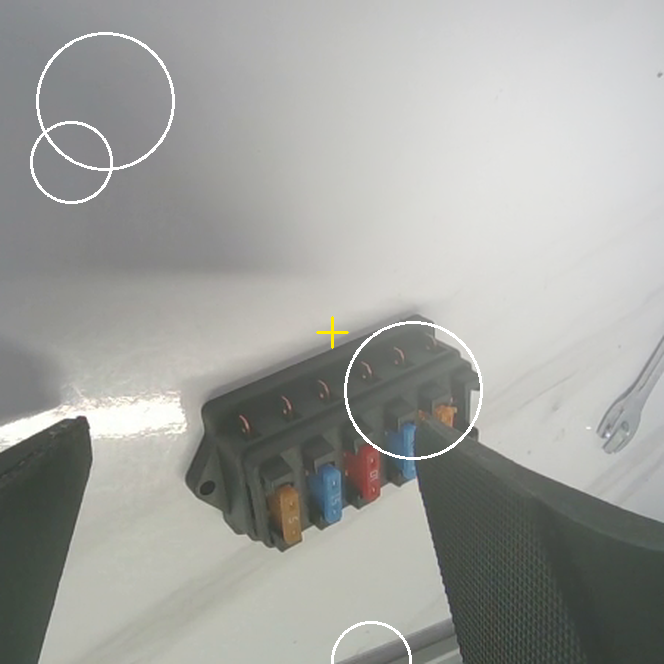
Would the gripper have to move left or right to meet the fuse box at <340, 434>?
Right

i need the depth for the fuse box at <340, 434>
180 millimeters

